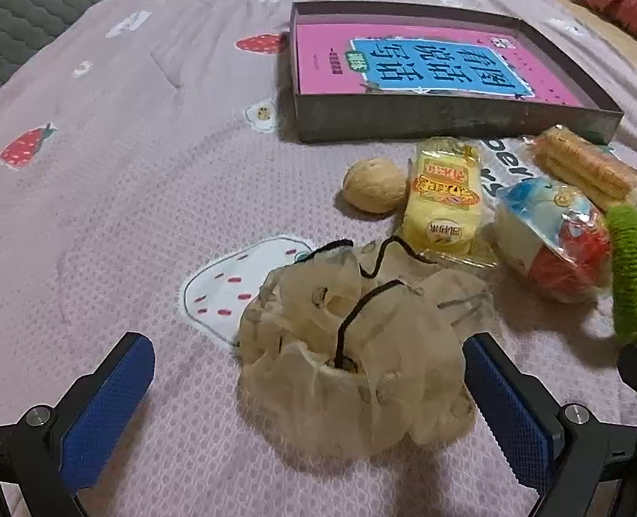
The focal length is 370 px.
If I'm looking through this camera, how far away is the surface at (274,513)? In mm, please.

109 millimeters from the camera.

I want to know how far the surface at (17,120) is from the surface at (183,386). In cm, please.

Looks like 32.8 centimeters.

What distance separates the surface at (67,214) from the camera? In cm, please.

Roughly 19.1 centimeters.

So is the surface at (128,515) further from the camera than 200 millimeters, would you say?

No

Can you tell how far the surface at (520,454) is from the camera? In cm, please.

Roughly 7.1 centimeters from the viewpoint.

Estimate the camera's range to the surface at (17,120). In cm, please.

Around 25.5 centimeters.

